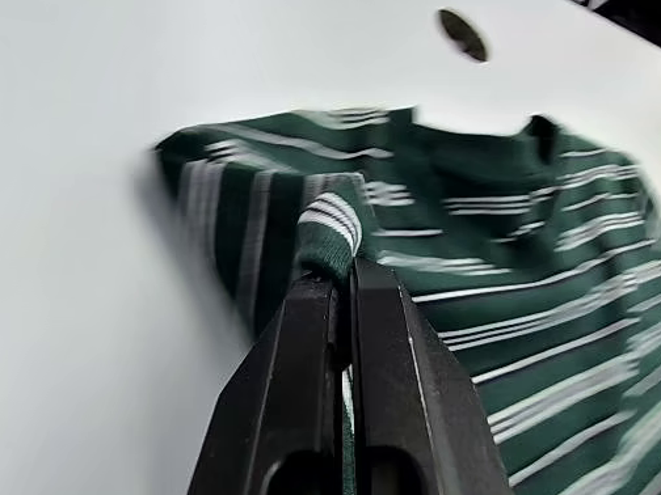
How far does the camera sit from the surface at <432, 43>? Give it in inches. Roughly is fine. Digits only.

12

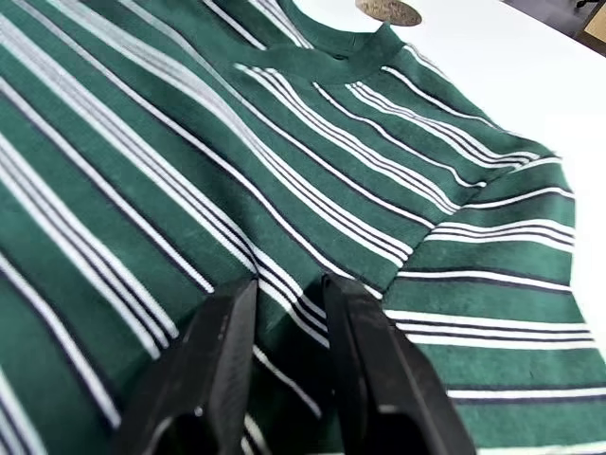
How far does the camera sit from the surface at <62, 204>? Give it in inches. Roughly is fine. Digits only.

4

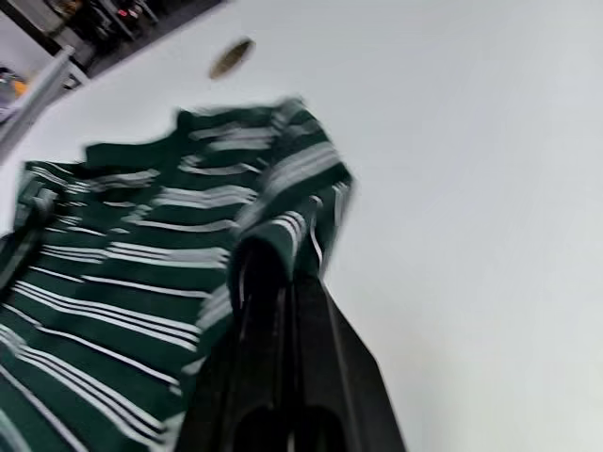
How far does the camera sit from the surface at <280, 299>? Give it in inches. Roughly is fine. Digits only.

3

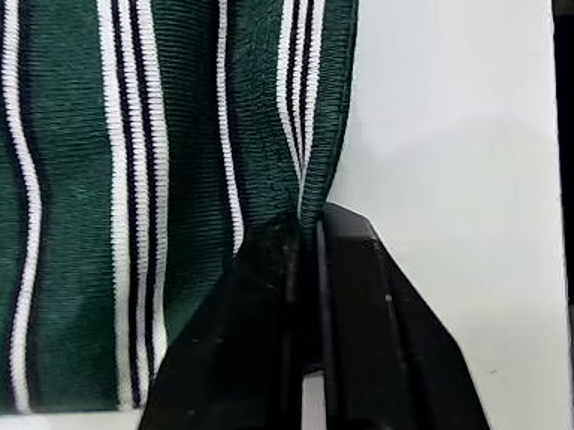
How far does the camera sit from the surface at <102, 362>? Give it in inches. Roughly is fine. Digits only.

4

